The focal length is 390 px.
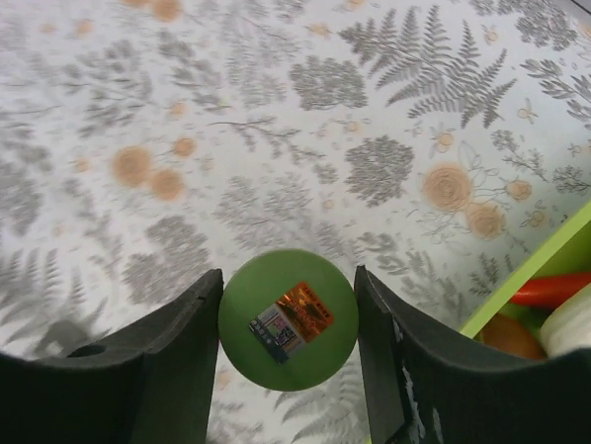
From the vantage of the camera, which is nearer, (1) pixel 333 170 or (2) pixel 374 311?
(2) pixel 374 311

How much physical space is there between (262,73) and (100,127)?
0.167 meters

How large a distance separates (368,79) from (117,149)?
0.244 meters

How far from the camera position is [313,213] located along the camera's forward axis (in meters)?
0.341

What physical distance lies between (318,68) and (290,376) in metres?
0.294

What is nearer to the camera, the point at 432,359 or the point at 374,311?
the point at 432,359

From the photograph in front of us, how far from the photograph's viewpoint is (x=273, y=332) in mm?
133

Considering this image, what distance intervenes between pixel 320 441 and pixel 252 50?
1.155ft

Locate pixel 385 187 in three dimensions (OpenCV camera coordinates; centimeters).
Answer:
(7.8, -3.0, 33.5)

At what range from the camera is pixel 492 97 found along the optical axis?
1.089ft

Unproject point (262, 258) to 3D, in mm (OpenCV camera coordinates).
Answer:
(-11, 13, 134)

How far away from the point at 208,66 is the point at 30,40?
197mm

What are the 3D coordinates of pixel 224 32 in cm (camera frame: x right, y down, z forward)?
(-6.7, -18.1, 37.1)

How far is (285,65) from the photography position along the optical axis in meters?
0.359

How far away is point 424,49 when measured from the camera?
0.344 m

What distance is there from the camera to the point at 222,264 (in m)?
0.346

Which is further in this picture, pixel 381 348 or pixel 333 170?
pixel 333 170

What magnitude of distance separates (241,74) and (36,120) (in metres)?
0.215

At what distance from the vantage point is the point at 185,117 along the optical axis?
36.7 centimetres

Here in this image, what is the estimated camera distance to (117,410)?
0.059 m

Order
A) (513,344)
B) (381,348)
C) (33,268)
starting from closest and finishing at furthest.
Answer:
(381,348) → (513,344) → (33,268)

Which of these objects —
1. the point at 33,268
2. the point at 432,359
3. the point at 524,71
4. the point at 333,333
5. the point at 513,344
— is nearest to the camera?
the point at 432,359

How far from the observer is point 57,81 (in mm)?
389
